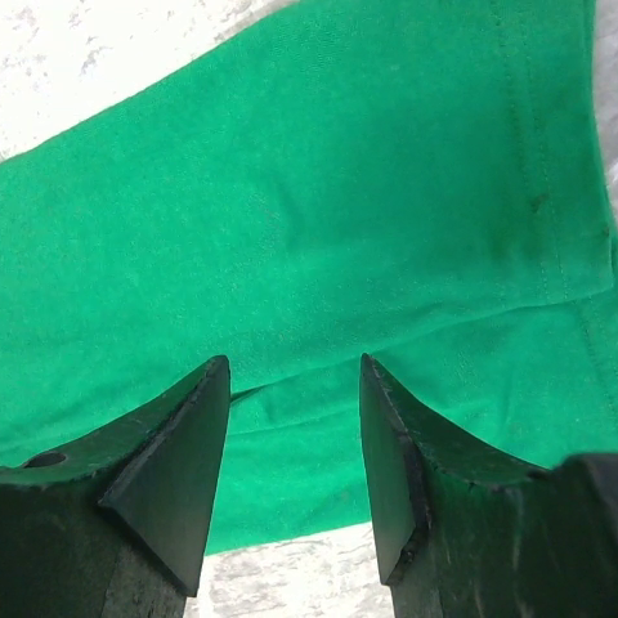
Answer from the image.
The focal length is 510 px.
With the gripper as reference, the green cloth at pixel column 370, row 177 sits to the right.
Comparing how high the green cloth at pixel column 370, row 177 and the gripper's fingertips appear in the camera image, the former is higher.
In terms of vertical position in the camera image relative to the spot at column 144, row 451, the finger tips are further up.
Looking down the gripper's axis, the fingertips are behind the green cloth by 0.064m.
